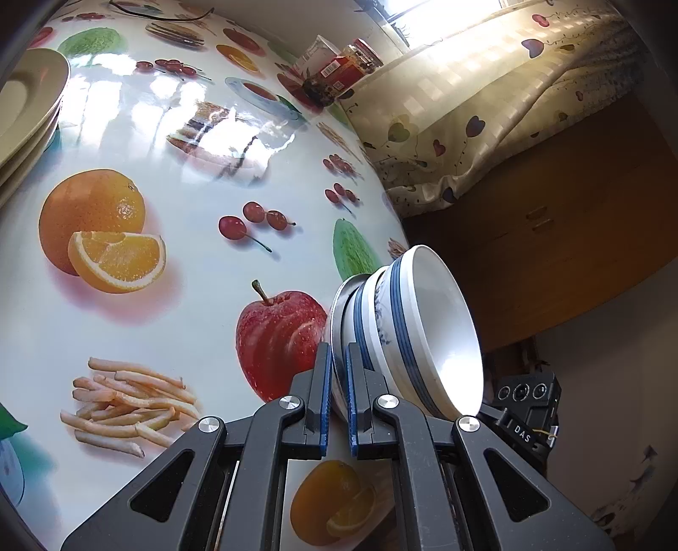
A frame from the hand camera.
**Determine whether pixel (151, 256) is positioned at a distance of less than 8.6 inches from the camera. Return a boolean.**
True

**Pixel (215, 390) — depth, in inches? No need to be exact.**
Somewhere near 4 inches.

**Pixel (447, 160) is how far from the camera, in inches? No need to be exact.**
Pixel (447, 160) sits about 25 inches away.

